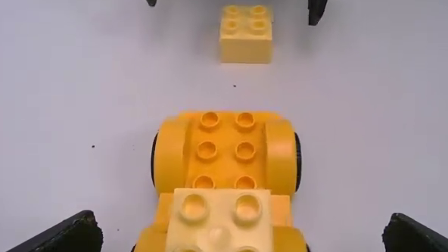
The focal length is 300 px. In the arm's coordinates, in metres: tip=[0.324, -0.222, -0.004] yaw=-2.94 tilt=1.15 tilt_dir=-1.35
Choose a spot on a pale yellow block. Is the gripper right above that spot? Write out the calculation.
Pale yellow block: at (219, 243)
Going straight down, the gripper lands at: (241, 228)
Offset right in the picture ≈ -0.007 m
Offset up in the picture ≈ -0.007 m
Picture right, in the arm's axes = (cos(yaw), sin(yaw)) = (cos(-2.94), sin(-2.94)) = (-0.980, -0.200)
Picture up, in the arm's axes = (-sin(yaw), cos(yaw)) = (0.200, -0.980)
Move = offset right × picture right + offset up × picture up = -0.007 × (-0.980, -0.200) + (-0.007) × (0.200, -0.980) = (0.005, 0.008) m
Goal = tip + move = (0.324, -0.222) + (0.005, 0.008) = (0.329, -0.214) m
Length of the move = √(0.005² + 0.008²) = 0.009 m
Lined up (within 0.02 m)? 0.009 < 0.02, so yes
